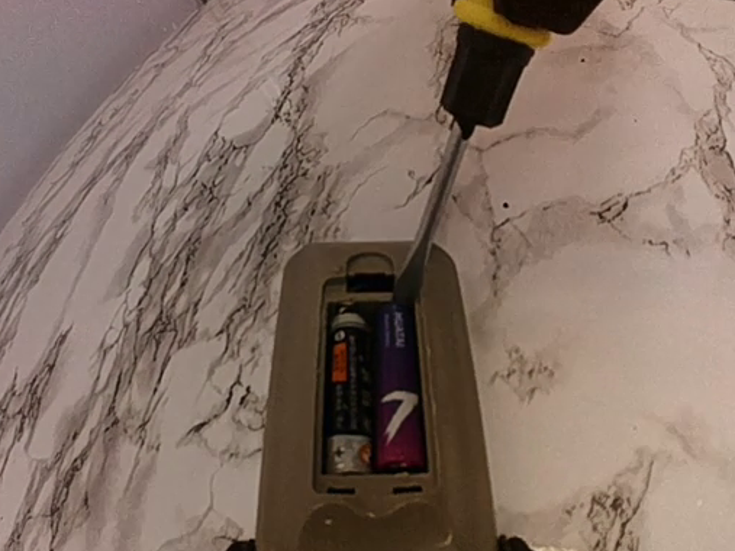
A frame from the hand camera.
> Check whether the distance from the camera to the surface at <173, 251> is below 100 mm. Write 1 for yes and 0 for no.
0
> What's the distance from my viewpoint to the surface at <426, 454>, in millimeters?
94 mm from the camera.
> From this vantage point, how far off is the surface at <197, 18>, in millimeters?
Roughly 604 mm.
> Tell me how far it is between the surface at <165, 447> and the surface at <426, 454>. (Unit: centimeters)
~10.7 cm
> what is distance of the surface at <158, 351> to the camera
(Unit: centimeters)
It's roughly 18.9 cm from the lens.
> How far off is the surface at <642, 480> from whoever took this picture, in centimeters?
About 9.2 cm from the camera.
